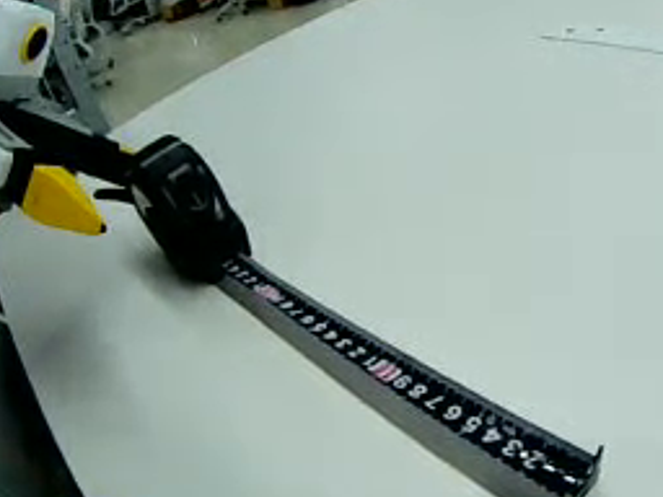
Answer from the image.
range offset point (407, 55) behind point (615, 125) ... 23cm.
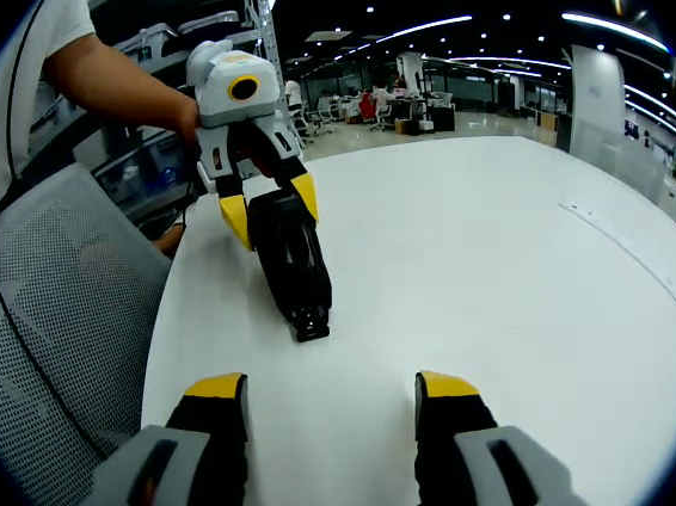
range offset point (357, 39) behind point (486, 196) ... 409cm.
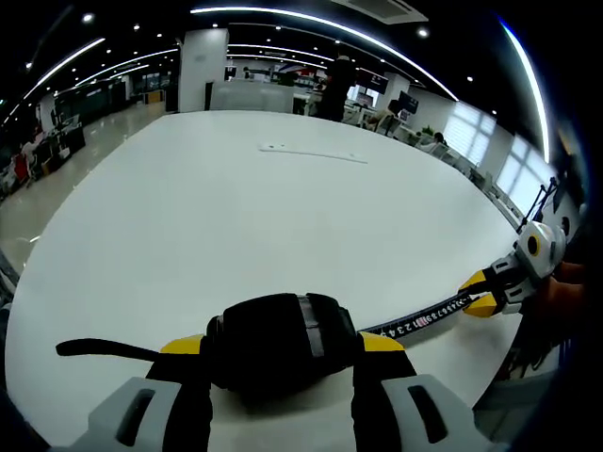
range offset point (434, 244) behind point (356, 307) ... 11cm.
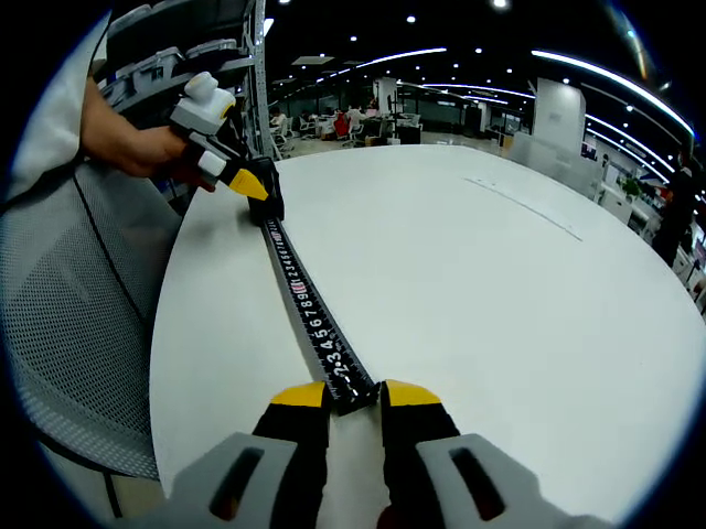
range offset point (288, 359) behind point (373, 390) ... 3cm.
